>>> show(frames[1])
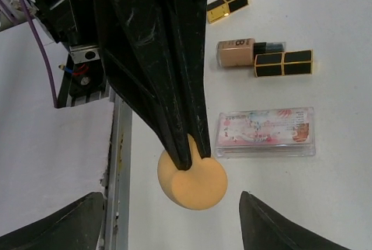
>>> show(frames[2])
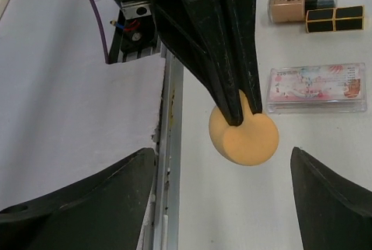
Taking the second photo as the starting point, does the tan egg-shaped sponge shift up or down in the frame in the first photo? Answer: down
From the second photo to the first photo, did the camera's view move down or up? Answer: up
